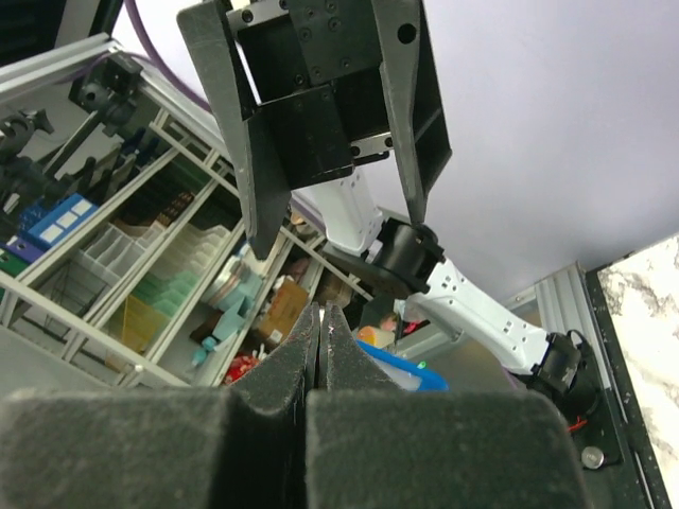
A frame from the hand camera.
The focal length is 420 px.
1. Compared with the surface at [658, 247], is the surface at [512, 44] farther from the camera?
No.
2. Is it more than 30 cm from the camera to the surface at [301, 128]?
No.
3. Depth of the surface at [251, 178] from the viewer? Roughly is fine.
Maybe 18 cm.
